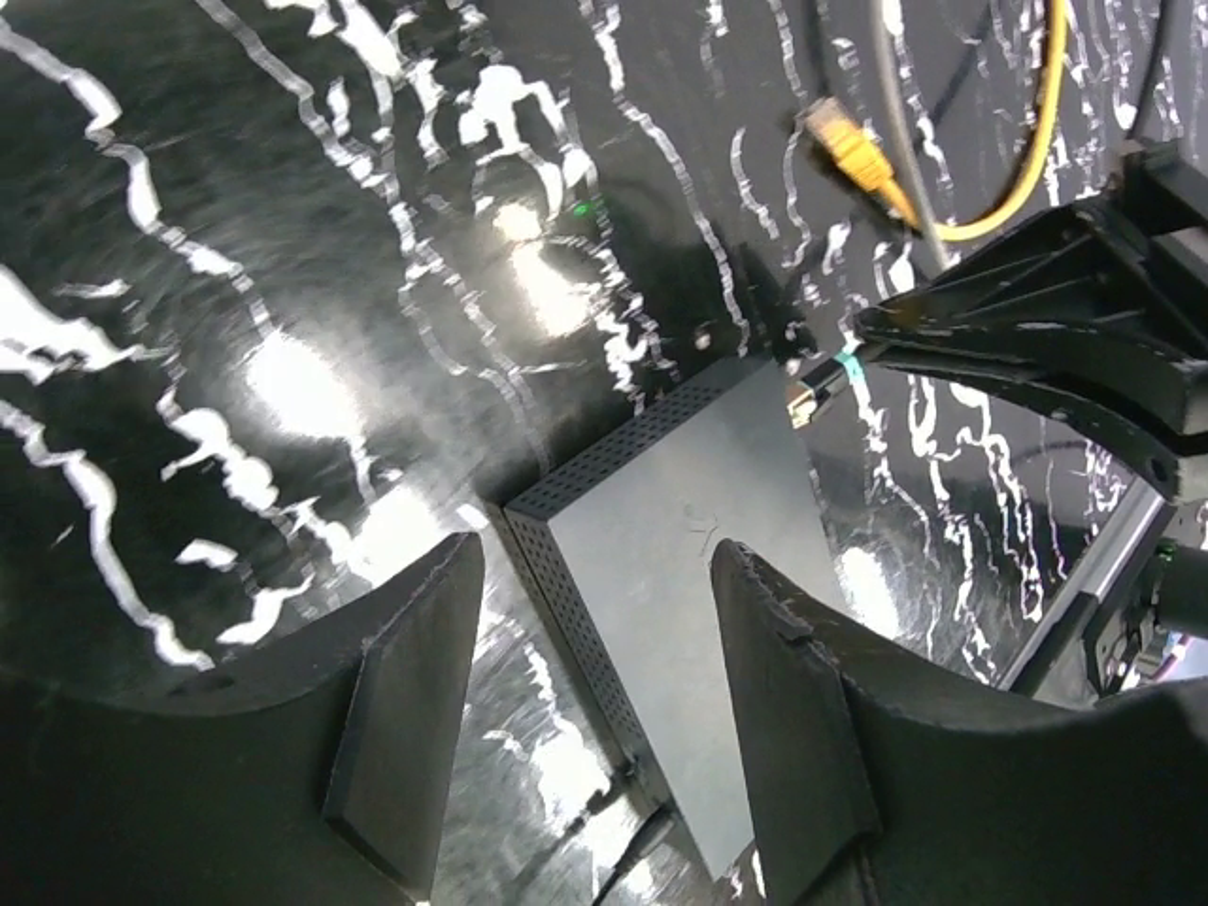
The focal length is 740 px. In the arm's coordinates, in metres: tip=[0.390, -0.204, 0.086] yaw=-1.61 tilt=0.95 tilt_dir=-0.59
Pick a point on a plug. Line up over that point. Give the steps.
Plug: pixel (816, 393)
Going straight down, the gripper lands at: (444, 505)
Offset right in the image: about 0.138 m
Offset up in the image: about 0.033 m
Image right, in the arm's axes = (cos(yaw), sin(yaw)) = (cos(-1.61), sin(-1.61)) = (-0.039, -0.999)
Image up, in the arm's axes = (-sin(yaw), cos(yaw)) = (0.999, -0.039)
Move = offset right * image right + offset up * image up = 0.138 * (-0.039, -0.999) + 0.033 * (0.999, -0.039) = (0.028, -0.139) m
New position = tip + move = (0.390, -0.204) + (0.028, -0.139) = (0.418, -0.343) m
Length of the move = sqrt(0.028^2 + (-0.139)^2) = 0.142 m
Lined up before moving (within 0.02 m)? 0.142 >= 0.02, so no
